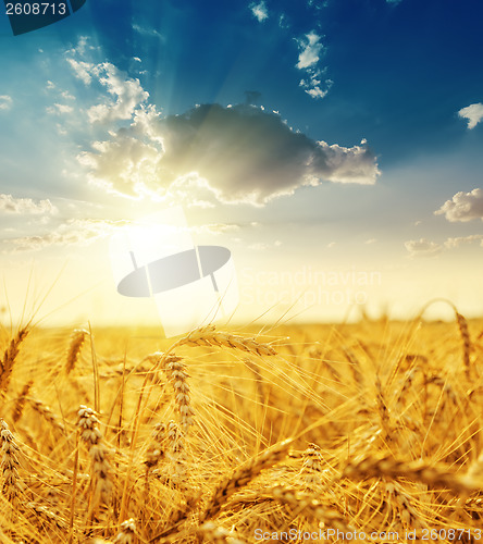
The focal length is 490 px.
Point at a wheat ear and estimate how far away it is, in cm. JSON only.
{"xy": [225, 341], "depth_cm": 44.1}
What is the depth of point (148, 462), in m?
0.430
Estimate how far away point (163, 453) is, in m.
0.438
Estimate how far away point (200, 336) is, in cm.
44.8
